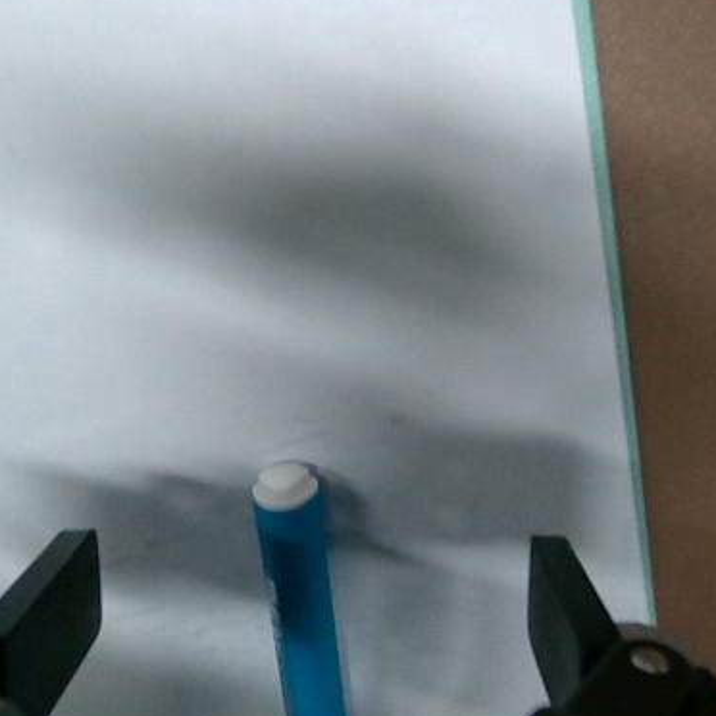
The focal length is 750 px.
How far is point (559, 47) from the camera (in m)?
0.16
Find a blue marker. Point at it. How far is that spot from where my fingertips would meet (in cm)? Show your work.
Where the fingertips would meet: at (321, 555), depth ≈ 16.4 cm
Blue marker: at (291, 520), depth ≈ 17.0 cm
Ahead = object depth − fingertip depth = 17.0 − 16.4 = 0.6 cm
Right of the fingertips ≈ -0.7 cm
Down from the fingertips ≈ -0.6 cm
Straight-line distance = √(ahead² + right² + down²) = √(0.6² + (-0.7)² + (-0.6)²) = 1.1 cm
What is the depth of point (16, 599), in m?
0.12
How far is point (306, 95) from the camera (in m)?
0.16
